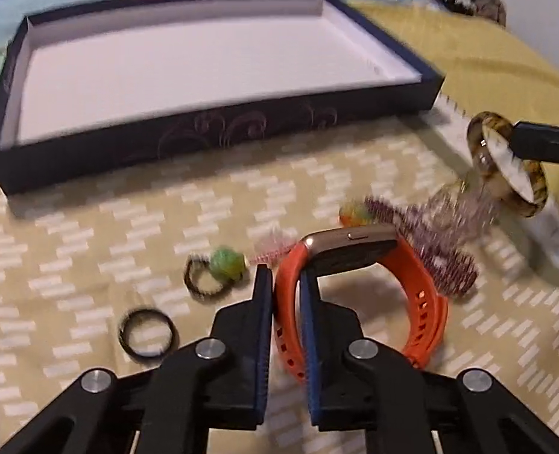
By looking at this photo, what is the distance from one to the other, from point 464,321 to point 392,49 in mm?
230

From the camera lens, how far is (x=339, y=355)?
8.0 centimetres

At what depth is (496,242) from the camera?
19.4 cm

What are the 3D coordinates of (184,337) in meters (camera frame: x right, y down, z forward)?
(-0.037, 0.044, 0.139)

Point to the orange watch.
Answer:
(357, 277)

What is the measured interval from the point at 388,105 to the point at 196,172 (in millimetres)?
139

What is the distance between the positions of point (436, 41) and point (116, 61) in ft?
1.141

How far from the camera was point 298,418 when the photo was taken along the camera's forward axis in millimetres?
127

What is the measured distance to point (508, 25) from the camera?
1336 mm

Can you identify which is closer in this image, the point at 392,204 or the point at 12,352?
the point at 12,352

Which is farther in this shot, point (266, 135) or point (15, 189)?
point (266, 135)

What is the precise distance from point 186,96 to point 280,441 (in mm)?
206

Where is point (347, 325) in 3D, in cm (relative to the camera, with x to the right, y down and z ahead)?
(1.7, 2.5, 9.1)

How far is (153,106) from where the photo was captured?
0.714ft

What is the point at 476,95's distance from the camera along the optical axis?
0.302 m

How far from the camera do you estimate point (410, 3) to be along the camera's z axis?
2.393 feet

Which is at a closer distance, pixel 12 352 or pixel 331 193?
pixel 12 352

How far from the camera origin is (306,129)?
0.223 meters
